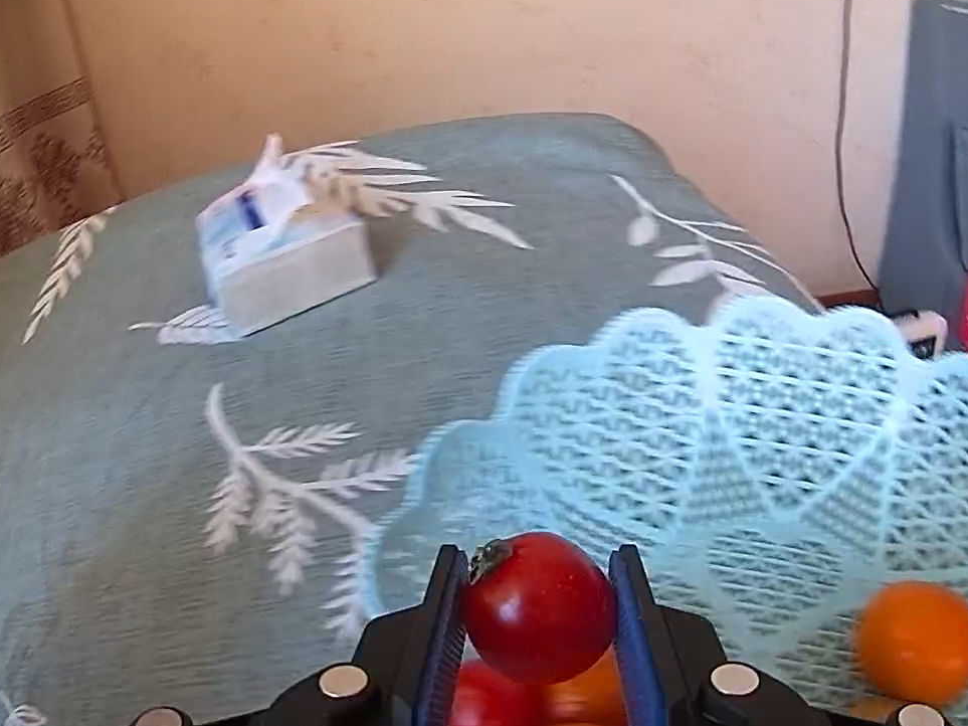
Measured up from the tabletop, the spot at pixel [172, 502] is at 0 cm.
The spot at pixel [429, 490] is 5 cm above the tabletop.
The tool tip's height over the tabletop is 7 cm.
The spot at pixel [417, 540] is 5 cm above the tabletop.
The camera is 19 cm above the tabletop.
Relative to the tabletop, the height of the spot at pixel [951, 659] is 4 cm.
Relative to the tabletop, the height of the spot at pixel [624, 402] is 4 cm.
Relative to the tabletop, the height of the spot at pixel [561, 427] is 4 cm.
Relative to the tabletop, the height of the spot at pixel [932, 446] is 4 cm.
